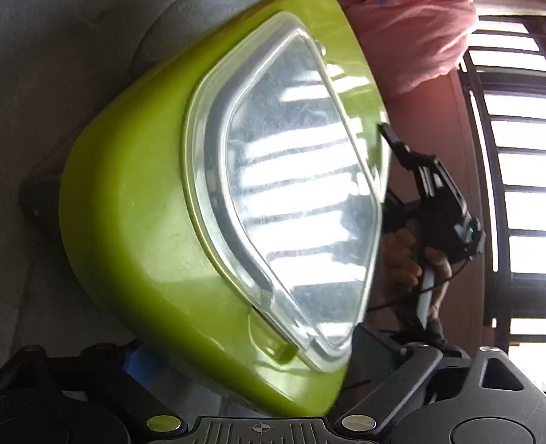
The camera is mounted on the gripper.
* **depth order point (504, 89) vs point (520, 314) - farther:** Point (504, 89)
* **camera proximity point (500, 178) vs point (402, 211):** Point (402, 211)
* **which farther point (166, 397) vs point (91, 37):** Point (166, 397)
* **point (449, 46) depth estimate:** 0.646 m
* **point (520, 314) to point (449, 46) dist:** 0.660 m
